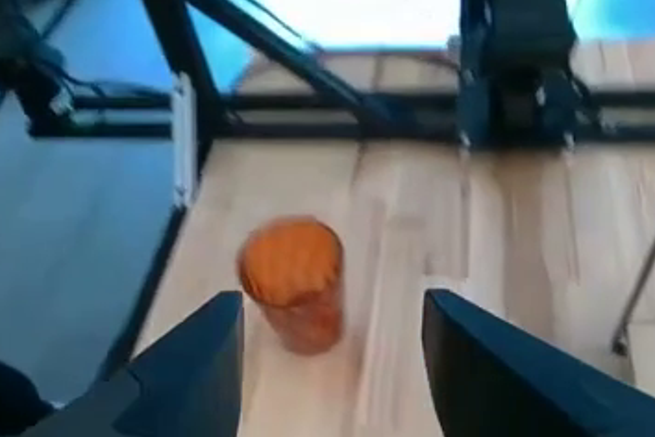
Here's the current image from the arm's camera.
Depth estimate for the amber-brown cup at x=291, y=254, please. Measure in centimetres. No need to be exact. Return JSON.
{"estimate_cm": 52}
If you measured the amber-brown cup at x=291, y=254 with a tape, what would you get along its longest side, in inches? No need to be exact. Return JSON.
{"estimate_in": 5}
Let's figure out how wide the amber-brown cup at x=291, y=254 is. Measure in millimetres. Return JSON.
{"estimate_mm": 83}
